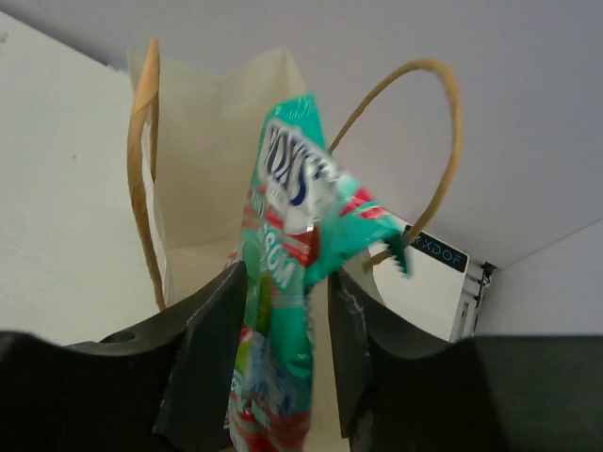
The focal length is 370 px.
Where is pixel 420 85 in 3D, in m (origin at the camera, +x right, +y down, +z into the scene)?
(0.133, -0.164, 0.410)

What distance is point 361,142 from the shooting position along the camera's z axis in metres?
0.51

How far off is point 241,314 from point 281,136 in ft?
0.23

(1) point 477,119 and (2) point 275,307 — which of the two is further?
(1) point 477,119

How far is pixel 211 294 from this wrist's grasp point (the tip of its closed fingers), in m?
0.05

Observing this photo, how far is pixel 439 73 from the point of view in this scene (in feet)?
1.28

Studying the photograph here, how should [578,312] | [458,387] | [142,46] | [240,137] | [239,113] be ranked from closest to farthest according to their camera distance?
[458,387] < [239,113] < [240,137] < [578,312] < [142,46]

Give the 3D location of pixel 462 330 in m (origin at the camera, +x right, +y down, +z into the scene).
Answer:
(0.241, 0.148, 0.551)

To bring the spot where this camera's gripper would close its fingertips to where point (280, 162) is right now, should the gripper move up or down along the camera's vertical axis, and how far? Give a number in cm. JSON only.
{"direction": "up", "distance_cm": 4.3}

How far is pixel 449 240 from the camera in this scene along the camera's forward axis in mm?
591

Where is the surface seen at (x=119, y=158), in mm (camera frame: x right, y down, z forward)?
(-269, -108, 541)

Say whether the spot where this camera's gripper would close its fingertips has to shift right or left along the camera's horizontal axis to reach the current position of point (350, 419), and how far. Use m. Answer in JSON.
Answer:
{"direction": "right", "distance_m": 0.017}

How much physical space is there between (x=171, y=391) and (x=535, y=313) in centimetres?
52.4

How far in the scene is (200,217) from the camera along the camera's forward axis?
0.39 m

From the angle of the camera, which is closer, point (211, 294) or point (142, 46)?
point (211, 294)

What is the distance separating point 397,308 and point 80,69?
0.63 metres

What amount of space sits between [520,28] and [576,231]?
10.97 inches

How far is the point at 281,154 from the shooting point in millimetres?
139

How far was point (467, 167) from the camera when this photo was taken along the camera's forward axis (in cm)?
46.8

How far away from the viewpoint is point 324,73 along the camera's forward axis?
17.78 inches

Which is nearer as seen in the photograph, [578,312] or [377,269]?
[578,312]

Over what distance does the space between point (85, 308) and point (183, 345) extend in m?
0.45

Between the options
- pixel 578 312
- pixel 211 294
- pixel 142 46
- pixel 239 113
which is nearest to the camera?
pixel 211 294

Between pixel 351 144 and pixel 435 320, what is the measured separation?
280 mm

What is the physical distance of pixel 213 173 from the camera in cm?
34.5

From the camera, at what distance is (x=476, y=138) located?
43.2 cm

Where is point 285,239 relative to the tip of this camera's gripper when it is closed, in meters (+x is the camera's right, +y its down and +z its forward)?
(0.001, -0.014, -0.022)
